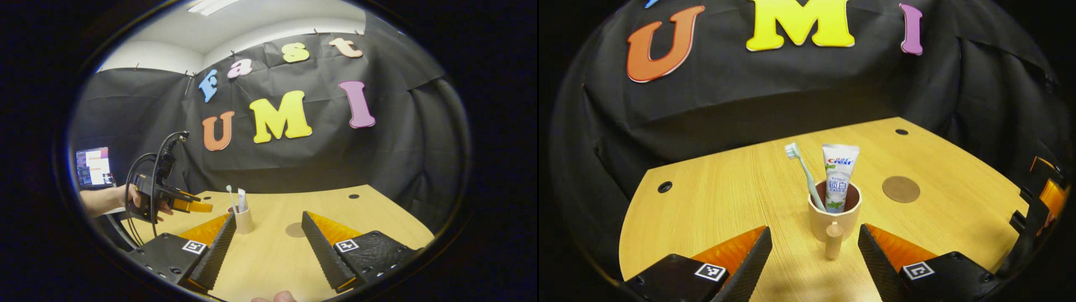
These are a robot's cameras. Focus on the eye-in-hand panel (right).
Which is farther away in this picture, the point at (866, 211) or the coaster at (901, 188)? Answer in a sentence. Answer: Of the point at (866, 211) and the coaster at (901, 188), the one farther from the camera is the coaster at (901, 188).
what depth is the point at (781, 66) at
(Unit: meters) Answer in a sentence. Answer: The point at (781, 66) appears at a camera distance of 0.478 meters.
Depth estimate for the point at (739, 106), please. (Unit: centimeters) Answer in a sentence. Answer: Along the camera's viewing axis, the point at (739, 106) is 48.7 centimeters out.
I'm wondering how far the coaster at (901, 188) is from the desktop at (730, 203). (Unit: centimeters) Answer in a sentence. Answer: The distance separating the desktop at (730, 203) and the coaster at (901, 188) is roughly 35.8 centimeters.
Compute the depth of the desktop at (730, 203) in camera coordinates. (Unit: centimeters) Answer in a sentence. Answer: Relative to the camera, the desktop at (730, 203) sits at a depth of 32.0 centimeters.
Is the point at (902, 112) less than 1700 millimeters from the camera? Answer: Yes.
